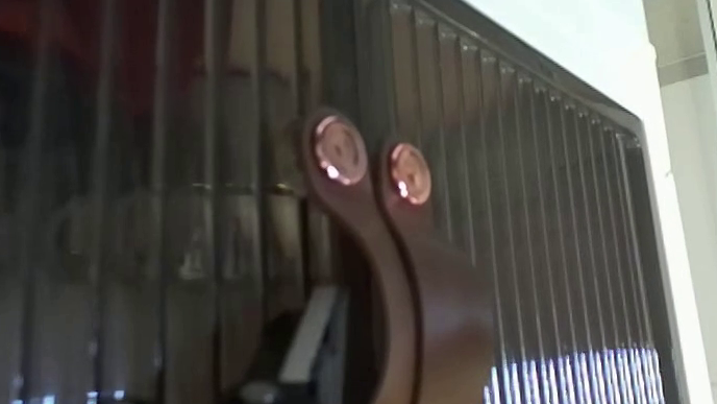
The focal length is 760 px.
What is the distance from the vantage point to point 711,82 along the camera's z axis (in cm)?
136.2

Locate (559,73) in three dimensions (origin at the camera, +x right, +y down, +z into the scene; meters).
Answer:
(0.074, -0.047, 0.278)

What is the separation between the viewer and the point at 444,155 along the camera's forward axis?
21.6 cm

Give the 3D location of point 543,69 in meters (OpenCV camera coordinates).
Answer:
(0.066, -0.047, 0.270)

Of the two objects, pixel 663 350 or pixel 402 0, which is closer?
pixel 402 0

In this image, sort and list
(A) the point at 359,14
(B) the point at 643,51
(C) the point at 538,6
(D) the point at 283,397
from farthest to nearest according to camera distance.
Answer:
1. (B) the point at 643,51
2. (C) the point at 538,6
3. (A) the point at 359,14
4. (D) the point at 283,397

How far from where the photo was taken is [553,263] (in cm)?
24.9

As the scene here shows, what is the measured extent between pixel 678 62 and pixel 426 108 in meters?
1.35

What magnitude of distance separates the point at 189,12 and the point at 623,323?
0.636 ft

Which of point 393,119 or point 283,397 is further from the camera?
point 393,119

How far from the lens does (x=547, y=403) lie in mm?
227

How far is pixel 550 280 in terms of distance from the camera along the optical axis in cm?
24.5

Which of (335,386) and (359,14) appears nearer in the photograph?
(335,386)

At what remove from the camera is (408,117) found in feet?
0.68

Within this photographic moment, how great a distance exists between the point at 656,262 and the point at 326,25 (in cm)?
19.1

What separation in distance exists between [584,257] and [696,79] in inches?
49.80

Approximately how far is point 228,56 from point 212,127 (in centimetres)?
1.7

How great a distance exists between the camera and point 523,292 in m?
0.23

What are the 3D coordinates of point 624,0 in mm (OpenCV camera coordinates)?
(123, -93, 349)

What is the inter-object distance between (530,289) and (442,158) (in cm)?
5.4

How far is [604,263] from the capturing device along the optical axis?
0.28m

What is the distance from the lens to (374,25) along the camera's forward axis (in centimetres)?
20.3

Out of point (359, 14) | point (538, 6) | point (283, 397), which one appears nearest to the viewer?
point (283, 397)
